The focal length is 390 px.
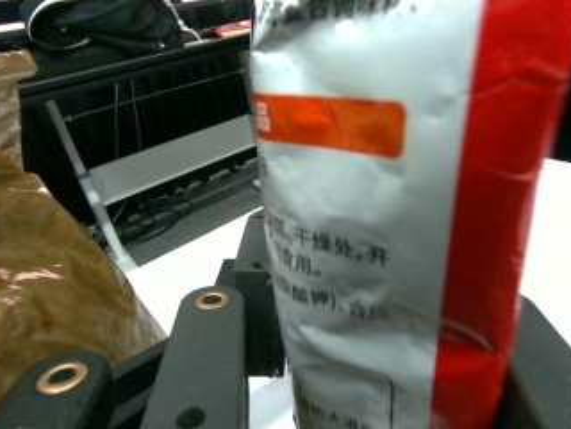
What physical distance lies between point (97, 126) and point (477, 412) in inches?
66.21

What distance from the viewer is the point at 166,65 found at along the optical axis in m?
0.941

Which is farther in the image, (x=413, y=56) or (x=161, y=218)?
(x=161, y=218)

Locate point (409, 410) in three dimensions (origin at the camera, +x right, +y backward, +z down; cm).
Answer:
(2.0, -6.3, 3.2)

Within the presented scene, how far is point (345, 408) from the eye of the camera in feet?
0.224

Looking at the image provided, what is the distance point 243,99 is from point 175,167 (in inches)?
17.55

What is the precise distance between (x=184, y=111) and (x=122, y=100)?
10.00 inches

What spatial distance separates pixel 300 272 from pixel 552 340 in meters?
0.047

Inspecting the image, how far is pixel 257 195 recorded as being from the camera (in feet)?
6.137

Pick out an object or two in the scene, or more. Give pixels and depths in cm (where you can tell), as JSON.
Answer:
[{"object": "pouch", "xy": [386, 206], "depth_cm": 5.4}, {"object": "crinkled gold-brown bag", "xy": [2, 269]}]

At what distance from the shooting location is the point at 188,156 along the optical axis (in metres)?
1.640

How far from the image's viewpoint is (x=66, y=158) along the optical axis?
1366 mm

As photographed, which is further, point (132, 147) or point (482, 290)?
point (132, 147)

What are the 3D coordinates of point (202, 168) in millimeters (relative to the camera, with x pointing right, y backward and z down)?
(-429, -2033, -237)

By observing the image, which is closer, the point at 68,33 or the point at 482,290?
the point at 482,290

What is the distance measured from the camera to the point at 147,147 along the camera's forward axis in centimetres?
165.2

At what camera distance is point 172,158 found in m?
1.606

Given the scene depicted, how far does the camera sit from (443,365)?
0.059 metres
